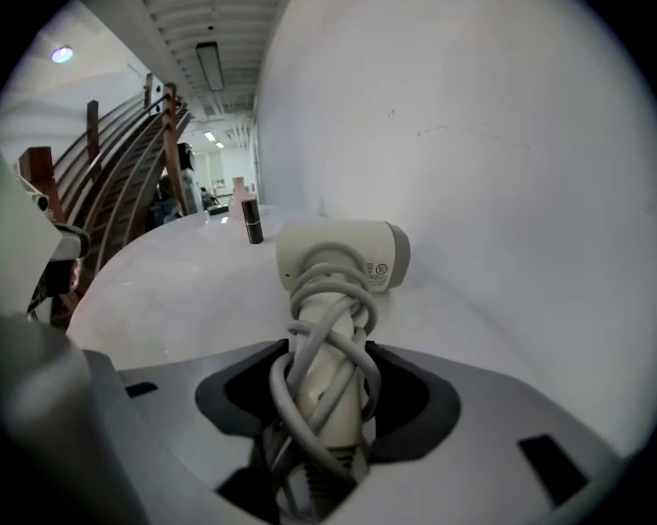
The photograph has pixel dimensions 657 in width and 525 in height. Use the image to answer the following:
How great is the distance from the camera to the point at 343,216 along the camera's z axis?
0.386m

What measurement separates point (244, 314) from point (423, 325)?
0.166 m

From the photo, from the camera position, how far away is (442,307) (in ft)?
0.480

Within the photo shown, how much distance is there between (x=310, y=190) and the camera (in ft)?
1.798

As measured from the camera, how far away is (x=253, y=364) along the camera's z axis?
68 mm

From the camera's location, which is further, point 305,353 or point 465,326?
point 465,326

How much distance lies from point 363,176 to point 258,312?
0.292 metres

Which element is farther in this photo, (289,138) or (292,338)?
(289,138)

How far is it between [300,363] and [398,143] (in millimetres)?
286

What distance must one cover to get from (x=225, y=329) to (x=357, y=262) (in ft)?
0.425

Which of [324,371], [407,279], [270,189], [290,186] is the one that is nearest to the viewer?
[324,371]

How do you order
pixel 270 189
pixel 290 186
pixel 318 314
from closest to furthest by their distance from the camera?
pixel 318 314, pixel 290 186, pixel 270 189

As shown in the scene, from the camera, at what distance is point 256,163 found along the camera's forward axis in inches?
102.50

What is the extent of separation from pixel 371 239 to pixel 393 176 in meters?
0.161

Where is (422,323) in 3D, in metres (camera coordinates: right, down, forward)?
(0.086, 0.055, 0.130)

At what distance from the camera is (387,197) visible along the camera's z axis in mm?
248

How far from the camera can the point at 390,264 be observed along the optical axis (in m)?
0.135

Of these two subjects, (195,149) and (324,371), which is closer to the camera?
(324,371)

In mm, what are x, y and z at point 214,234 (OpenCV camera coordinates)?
(-246, -60, 303)

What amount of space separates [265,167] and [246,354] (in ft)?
6.242

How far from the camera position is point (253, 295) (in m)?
0.161

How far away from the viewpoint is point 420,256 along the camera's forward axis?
0.701 ft

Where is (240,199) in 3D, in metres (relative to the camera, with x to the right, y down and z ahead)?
(-0.224, -0.160, 0.365)
